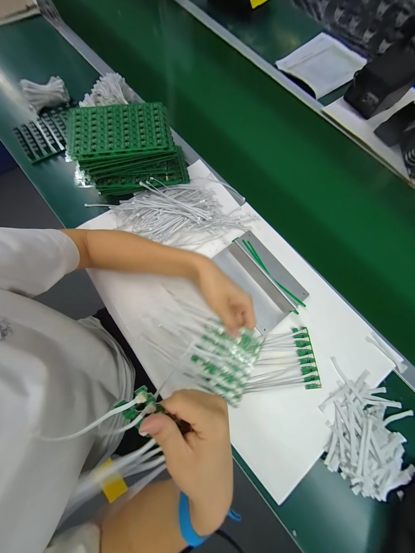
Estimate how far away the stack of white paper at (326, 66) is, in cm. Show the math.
Edge pixels: (275, 64), (366, 61)
Physical size ≈ 31.1 cm
Size in the image = √((366 - 275)² + (64 - 61)²) = 91 px
Focal length ≈ 180 px
Depth = focal length · physical size / size in the image = 180 · 31.1 / 91 = 61.5 cm
